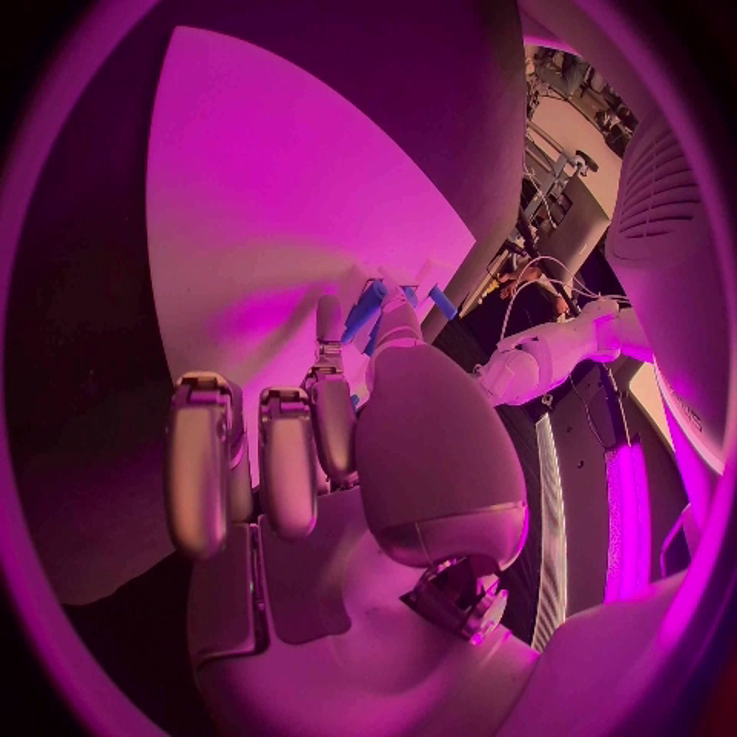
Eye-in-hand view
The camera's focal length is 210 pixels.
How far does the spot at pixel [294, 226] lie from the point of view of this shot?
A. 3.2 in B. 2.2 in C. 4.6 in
A

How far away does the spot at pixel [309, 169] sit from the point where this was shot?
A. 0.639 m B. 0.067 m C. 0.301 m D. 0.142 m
B

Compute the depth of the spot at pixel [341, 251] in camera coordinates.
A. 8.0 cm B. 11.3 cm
B

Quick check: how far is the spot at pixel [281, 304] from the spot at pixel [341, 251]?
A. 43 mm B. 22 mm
A

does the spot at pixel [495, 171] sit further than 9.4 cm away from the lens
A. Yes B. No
A

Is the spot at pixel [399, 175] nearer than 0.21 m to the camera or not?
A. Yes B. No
A

